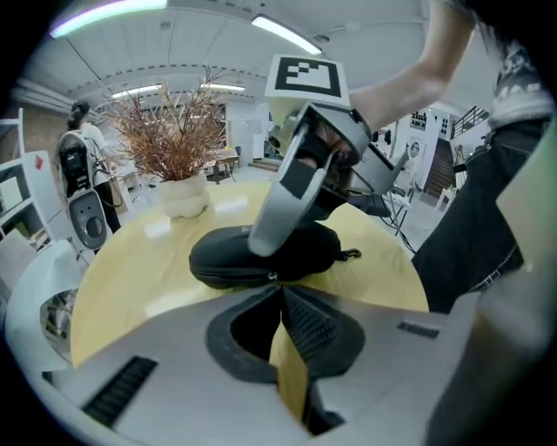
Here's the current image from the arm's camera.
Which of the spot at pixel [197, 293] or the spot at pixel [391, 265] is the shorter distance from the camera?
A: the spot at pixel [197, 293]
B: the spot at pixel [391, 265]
A
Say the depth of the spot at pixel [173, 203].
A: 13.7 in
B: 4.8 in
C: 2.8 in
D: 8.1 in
D
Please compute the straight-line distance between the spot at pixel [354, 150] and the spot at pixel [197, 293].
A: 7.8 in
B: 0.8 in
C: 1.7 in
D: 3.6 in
A
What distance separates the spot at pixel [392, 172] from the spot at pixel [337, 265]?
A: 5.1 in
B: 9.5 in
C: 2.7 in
A
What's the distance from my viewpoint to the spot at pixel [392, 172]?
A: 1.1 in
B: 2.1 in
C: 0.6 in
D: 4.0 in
D
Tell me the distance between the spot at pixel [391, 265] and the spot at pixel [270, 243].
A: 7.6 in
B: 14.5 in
A
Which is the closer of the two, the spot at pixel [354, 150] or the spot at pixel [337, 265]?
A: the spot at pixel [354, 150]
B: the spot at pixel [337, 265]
A
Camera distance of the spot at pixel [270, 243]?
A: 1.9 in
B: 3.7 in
B
